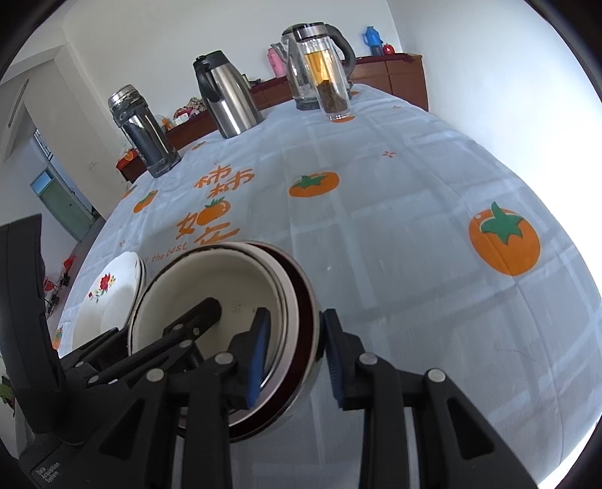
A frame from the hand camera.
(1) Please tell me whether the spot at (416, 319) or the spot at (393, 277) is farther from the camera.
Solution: The spot at (393, 277) is further.
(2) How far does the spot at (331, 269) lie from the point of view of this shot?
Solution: 19.0 cm.
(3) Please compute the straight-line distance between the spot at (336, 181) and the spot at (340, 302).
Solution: Somewhere around 15.8 cm.
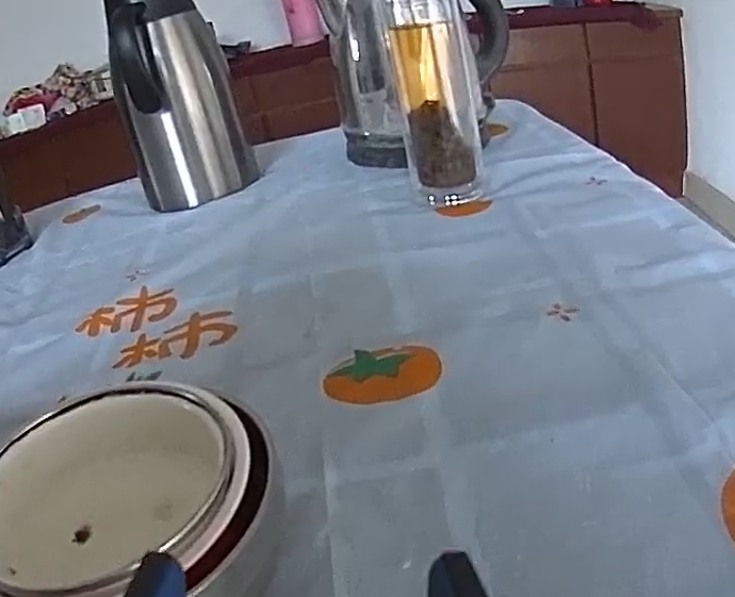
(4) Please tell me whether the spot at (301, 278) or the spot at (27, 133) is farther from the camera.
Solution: The spot at (27, 133) is further.
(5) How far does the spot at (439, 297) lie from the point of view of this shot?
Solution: 41.1 cm.
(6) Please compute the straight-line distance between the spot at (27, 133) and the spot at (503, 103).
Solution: Somewhere around 208.0 cm.
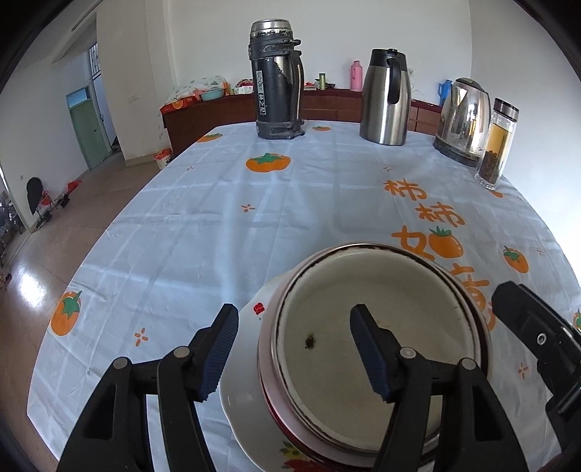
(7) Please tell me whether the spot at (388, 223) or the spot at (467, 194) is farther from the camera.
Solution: The spot at (467, 194) is further.
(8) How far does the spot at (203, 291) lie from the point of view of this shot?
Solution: 21.3 cm.
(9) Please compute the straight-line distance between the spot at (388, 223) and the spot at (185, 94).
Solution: Somewhere around 271.8 cm.
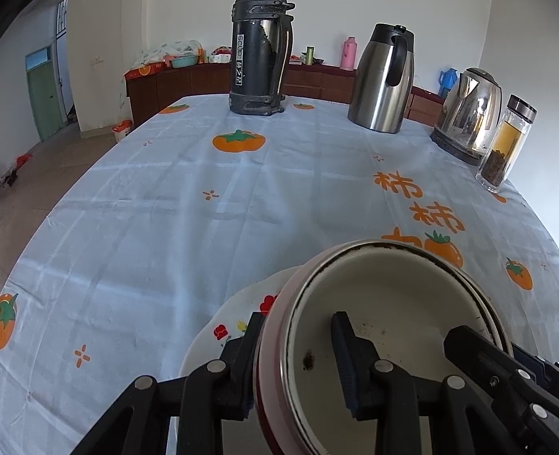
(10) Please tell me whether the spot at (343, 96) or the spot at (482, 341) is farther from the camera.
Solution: The spot at (343, 96) is further.
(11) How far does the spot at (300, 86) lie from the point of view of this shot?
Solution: 191.9 cm.
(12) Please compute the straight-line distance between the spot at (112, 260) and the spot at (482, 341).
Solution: Somewhere around 29.0 cm.
